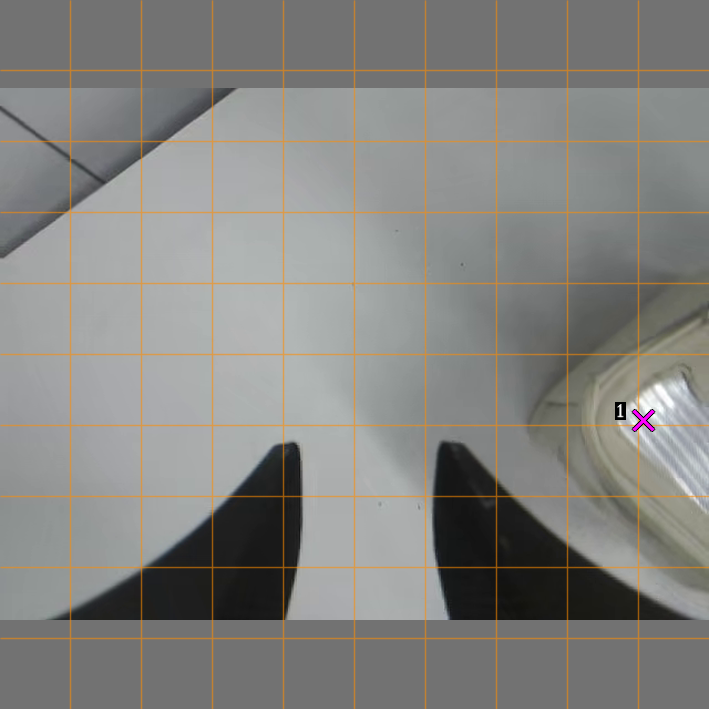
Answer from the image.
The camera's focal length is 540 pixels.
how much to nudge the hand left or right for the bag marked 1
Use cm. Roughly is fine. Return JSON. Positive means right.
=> {"right_cm": 13}
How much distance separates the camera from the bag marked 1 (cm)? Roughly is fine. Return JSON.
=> {"result_cm": 26}
